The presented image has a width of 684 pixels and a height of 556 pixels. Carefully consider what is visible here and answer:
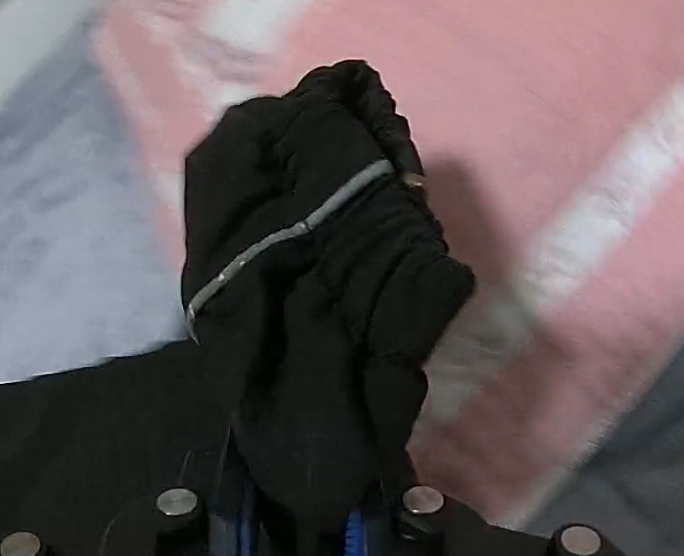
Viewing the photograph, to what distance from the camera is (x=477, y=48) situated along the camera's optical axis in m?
0.18

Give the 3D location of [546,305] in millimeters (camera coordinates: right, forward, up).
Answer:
(67, 160, -9)

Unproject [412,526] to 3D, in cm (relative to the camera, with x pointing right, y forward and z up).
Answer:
(1.2, 7.3, -3.8)

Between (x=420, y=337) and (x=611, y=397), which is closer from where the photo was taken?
(x=420, y=337)

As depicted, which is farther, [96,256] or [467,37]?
[96,256]

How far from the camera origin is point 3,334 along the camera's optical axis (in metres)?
0.35

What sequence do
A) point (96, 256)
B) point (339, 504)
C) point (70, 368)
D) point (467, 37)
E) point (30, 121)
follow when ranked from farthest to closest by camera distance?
point (30, 121)
point (96, 256)
point (70, 368)
point (467, 37)
point (339, 504)

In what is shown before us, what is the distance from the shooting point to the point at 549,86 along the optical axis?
163mm

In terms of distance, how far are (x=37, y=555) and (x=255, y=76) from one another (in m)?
0.22

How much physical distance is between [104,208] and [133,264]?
98 mm

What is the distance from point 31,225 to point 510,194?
1.492 ft

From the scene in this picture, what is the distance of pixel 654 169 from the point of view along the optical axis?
0.479 feet

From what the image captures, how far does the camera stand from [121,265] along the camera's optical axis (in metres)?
0.33

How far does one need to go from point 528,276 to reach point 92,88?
0.60m

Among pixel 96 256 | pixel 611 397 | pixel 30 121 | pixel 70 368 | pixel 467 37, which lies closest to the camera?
pixel 611 397

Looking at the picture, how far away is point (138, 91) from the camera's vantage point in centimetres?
33.8

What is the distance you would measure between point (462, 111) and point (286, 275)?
4.15 inches

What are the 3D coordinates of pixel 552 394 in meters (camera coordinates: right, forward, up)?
(0.070, 0.159, -0.038)

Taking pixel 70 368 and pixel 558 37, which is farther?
pixel 70 368

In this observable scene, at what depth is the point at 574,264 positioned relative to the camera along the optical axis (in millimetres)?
154

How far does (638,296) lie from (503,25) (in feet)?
0.36

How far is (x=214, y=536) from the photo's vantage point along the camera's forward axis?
0.235 feet

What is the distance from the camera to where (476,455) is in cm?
16.6
